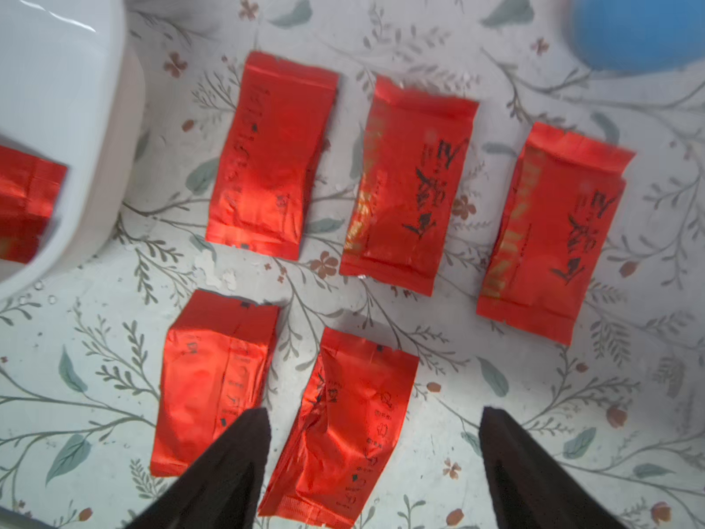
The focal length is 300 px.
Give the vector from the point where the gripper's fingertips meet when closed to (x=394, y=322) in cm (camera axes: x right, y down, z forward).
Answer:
(1.8, -1.7, 7.9)

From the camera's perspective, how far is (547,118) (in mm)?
168

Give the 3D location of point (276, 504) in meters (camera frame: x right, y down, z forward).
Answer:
(-0.040, 0.122, 0.166)

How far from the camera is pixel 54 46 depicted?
195 mm

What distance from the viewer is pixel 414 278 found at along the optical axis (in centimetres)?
16.5

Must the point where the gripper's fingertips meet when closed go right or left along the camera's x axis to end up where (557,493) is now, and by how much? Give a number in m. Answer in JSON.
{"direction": "right", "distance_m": 0.035}

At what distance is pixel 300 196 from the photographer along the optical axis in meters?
0.17

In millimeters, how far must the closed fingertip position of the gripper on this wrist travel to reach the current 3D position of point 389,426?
66

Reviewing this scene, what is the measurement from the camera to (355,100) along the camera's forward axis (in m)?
0.18

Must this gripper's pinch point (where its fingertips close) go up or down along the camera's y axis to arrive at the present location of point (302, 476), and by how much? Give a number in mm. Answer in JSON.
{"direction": "down", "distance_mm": 59}

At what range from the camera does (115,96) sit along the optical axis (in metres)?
0.14

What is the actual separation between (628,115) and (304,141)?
19.4 centimetres

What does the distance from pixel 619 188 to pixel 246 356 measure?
218 mm

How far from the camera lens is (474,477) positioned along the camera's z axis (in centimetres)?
17.0

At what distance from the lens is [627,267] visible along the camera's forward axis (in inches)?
6.42

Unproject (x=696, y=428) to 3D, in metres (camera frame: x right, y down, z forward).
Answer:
(0.200, 0.089, 0.158)

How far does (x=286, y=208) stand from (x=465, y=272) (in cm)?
10.9

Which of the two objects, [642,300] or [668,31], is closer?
[668,31]

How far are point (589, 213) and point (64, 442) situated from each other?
32.6cm

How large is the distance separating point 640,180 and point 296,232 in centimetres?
20.5

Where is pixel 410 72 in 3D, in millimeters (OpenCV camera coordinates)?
(36, -109, 175)

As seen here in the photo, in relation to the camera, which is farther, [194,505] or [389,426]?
[389,426]

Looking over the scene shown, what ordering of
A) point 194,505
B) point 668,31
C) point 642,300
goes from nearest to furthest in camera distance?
point 194,505 < point 668,31 < point 642,300

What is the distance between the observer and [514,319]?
0.534 feet

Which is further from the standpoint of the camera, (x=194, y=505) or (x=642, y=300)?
(x=642, y=300)

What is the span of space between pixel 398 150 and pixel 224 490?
13.9 cm

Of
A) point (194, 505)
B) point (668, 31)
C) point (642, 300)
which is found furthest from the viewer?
point (642, 300)
